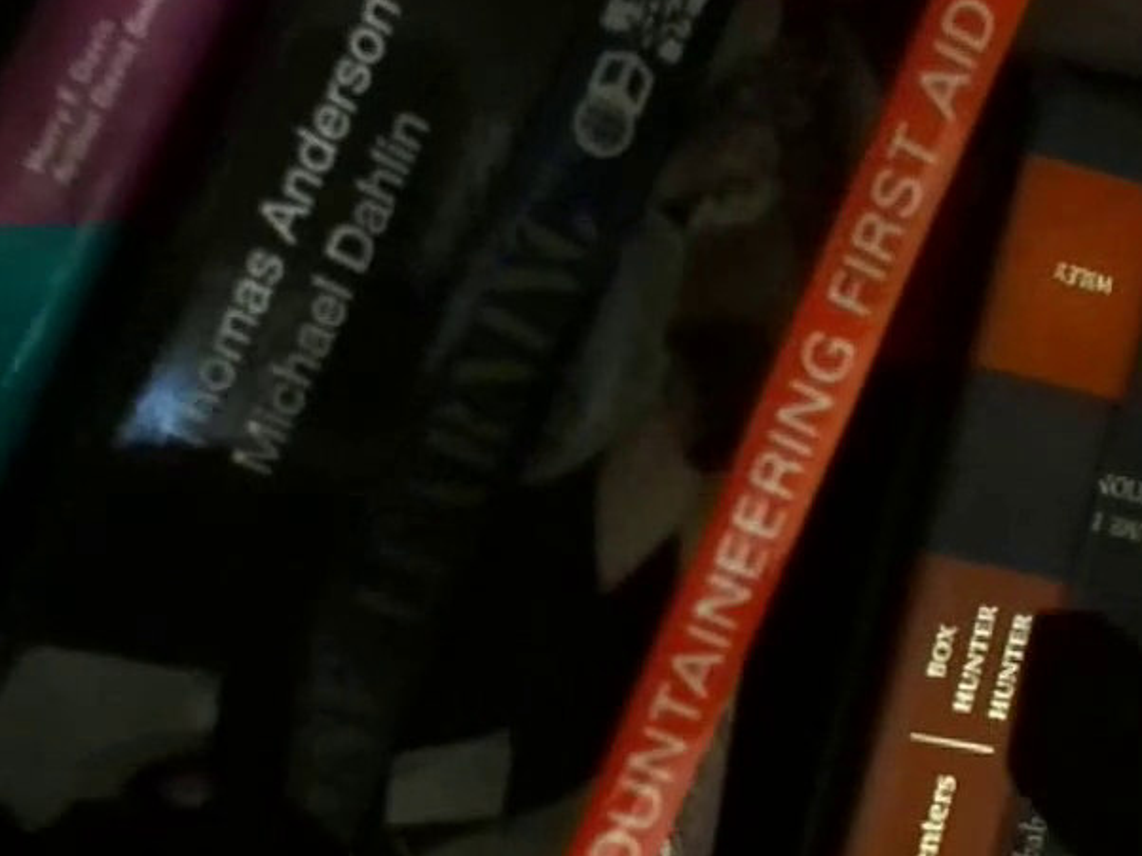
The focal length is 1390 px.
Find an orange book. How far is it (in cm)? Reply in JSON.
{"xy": [810, 414], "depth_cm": 15.9}
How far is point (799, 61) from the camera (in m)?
0.18
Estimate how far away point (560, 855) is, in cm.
16.1
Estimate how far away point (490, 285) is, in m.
0.18
